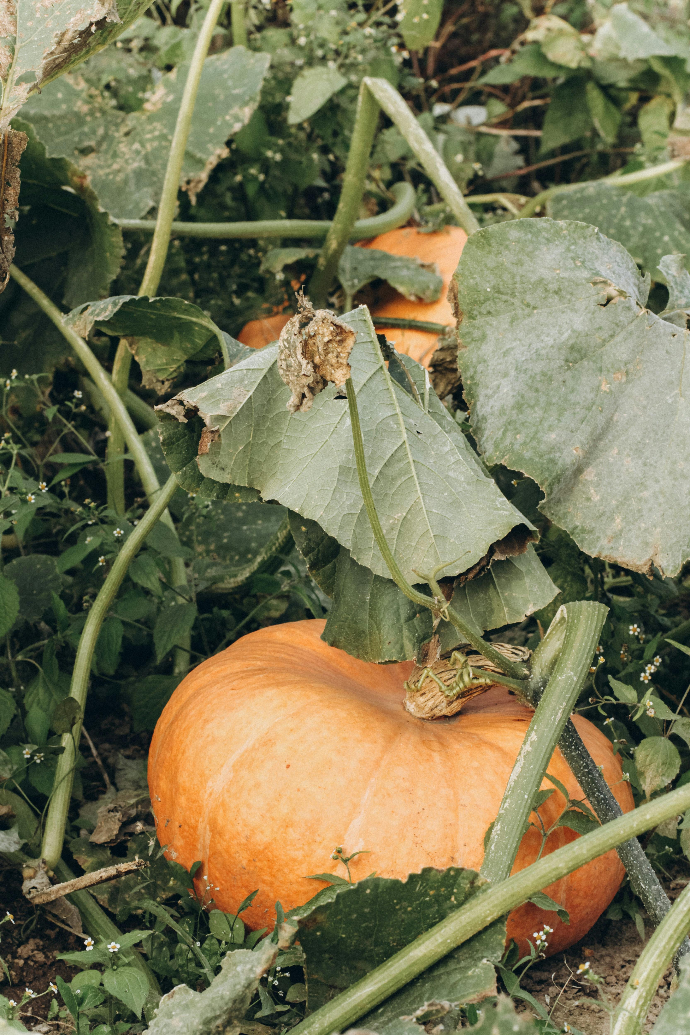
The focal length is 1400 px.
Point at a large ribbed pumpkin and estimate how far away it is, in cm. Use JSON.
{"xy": [348, 777], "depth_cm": 99.8}
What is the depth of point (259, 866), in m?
0.999
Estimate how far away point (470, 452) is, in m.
1.051
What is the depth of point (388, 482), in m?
1.015
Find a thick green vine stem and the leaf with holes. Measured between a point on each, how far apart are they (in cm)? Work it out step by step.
Thick green vine stem: at (83, 670), depth ≈ 110.2 cm
Leaf with holes: at (326, 468), depth ≈ 100.9 cm
Gap in the image plane ≈ 24.8 cm
Depth gap = 110.2 - 100.9 = 9.3 cm
Total distance = √(gap in the image plane² + depth gap²) = √(24.8² + 9.3²) = 26.5 cm
